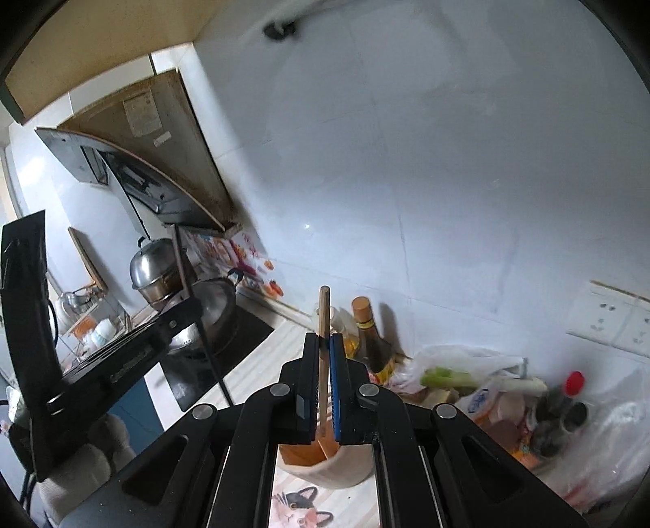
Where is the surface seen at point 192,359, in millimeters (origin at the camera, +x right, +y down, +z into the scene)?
(-412, 265, 673)

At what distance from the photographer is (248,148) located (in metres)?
0.428

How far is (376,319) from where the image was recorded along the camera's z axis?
502 millimetres

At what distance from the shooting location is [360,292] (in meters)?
0.482

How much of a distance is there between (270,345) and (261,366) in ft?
0.265

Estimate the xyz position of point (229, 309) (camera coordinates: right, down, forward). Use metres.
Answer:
(-0.284, 0.105, 0.702)

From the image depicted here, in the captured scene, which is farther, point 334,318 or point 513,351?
point 334,318

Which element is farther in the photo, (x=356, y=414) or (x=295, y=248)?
(x=295, y=248)

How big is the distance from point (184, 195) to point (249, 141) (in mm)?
191

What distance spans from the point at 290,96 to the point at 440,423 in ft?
1.282

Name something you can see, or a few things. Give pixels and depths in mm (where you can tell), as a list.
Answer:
- holder [326, 463]: 246 mm
- light wooden chopstick [324, 313]

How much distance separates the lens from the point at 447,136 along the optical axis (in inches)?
8.20

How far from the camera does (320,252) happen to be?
1.603 feet

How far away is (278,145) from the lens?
37.5 cm

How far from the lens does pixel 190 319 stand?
0.174 metres

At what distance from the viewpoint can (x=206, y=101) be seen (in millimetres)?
407

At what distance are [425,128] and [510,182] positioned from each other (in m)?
0.106

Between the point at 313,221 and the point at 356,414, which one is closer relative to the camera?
the point at 356,414
